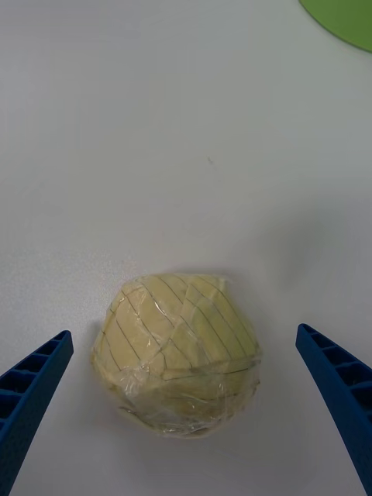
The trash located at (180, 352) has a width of 2.3 inches.
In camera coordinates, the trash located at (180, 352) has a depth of 3.9 inches.
